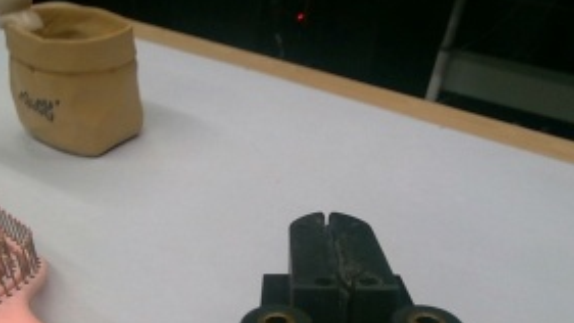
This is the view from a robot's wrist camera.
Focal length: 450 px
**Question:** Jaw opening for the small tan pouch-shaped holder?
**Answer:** 3.1 inches.

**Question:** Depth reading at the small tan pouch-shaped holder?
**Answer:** 10.5 inches.

